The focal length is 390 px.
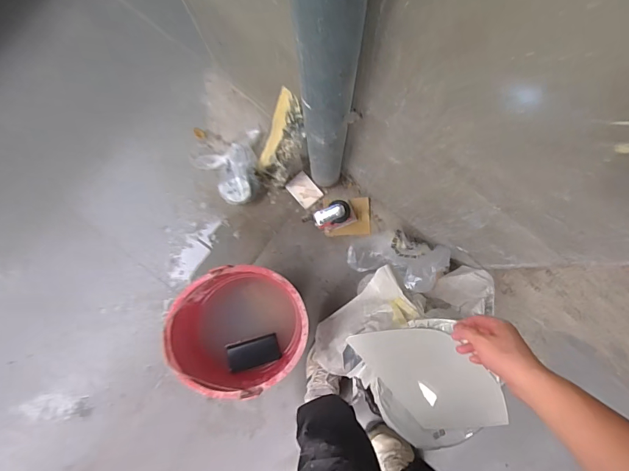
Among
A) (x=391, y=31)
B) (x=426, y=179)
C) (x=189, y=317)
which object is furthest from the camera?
(x=189, y=317)

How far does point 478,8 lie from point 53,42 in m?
1.291

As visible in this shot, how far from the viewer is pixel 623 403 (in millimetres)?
1055

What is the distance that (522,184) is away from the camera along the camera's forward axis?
21.23 inches

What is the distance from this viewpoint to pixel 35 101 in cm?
121.0

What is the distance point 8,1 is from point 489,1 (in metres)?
1.333

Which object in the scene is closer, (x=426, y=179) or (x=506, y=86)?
(x=506, y=86)

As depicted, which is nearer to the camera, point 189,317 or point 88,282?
point 189,317

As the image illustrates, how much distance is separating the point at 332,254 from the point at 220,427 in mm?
596

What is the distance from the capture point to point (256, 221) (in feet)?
3.791

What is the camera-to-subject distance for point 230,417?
1.132 m

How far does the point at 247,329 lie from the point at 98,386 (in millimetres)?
497

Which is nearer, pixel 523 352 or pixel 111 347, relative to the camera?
pixel 523 352

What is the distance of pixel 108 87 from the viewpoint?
125.1 cm

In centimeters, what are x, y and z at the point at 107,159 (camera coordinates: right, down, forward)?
(-60.7, -22.7, 120.4)

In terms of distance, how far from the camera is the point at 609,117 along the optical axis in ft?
1.080

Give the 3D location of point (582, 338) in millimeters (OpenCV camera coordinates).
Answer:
(797, 305, 1076)

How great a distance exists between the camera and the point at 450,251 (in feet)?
3.216

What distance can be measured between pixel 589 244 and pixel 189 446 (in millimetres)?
1169

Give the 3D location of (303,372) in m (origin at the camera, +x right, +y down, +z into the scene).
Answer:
(-0.027, 0.397, 1.120)

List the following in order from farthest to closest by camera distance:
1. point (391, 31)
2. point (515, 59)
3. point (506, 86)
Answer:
point (391, 31)
point (506, 86)
point (515, 59)

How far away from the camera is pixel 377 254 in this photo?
1.050 metres

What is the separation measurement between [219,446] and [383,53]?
1.135 m
